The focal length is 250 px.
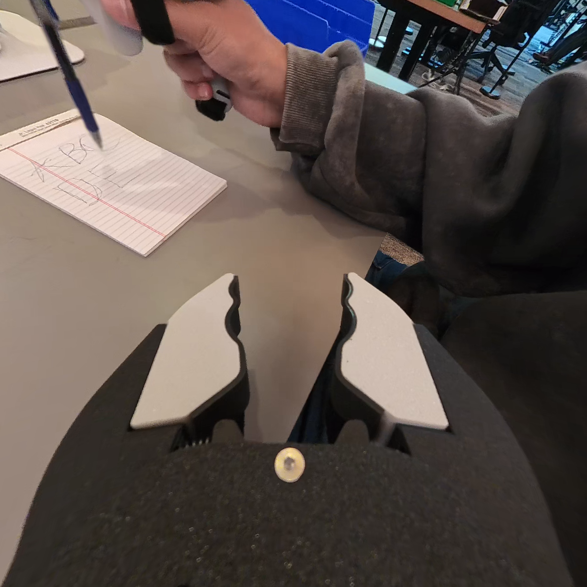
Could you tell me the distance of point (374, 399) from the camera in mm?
65

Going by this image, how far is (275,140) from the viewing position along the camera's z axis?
272mm

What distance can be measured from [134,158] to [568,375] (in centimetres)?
43.3

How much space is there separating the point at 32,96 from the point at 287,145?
0.315 meters

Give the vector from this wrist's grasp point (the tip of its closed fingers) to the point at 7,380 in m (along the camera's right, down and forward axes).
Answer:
(-0.184, 0.066, 0.016)

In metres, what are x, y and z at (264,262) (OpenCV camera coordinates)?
(-0.029, -0.031, 0.245)

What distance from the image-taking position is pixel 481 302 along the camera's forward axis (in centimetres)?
26.2

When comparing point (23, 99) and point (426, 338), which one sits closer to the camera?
point (426, 338)

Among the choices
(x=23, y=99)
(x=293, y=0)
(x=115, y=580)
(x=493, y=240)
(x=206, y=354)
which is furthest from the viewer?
(x=293, y=0)

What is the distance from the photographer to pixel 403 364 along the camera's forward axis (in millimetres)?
75

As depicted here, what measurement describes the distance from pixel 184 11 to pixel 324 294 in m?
0.243

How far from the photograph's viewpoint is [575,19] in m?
3.545

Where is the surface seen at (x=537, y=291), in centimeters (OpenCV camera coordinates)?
(25.0, -0.2, 25.2)

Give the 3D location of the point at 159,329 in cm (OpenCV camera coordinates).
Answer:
(-4.9, 1.3, 8.9)

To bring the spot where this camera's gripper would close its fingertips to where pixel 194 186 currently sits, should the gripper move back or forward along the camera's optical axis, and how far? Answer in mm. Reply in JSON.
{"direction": "forward", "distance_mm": 129}

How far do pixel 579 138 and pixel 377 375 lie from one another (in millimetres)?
276

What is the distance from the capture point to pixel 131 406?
63mm

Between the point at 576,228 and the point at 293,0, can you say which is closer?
the point at 576,228

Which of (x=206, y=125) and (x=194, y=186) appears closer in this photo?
(x=194, y=186)

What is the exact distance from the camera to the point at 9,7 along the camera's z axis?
376 millimetres

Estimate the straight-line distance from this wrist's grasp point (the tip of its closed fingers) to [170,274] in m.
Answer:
0.132

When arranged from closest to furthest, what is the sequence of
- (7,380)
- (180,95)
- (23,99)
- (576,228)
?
(7,380), (576,228), (23,99), (180,95)

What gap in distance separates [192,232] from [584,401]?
325 millimetres

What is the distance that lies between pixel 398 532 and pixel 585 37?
6.376 m

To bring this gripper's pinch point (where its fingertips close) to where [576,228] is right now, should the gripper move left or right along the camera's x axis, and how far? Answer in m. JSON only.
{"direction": "right", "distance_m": 0.245}

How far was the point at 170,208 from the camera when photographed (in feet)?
0.825

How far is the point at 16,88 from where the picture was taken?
29.4cm
